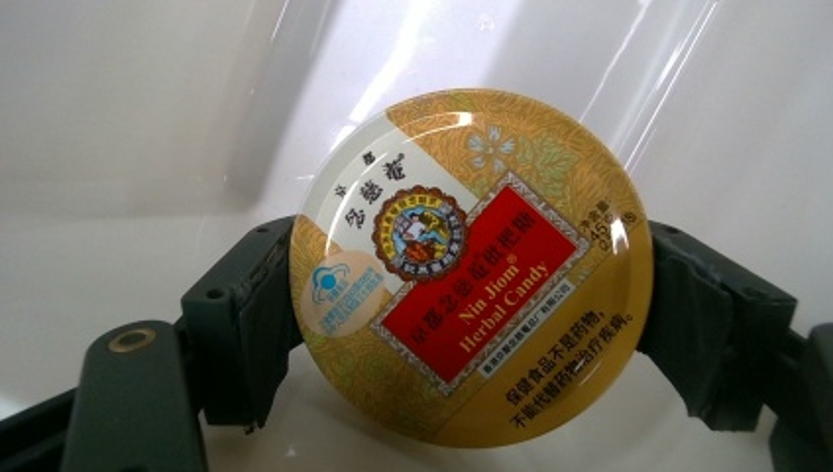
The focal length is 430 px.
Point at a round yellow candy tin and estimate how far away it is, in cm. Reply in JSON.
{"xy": [472, 262], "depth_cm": 7.1}
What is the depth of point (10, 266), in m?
0.199
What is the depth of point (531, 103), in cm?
7.0
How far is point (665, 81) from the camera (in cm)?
16.4
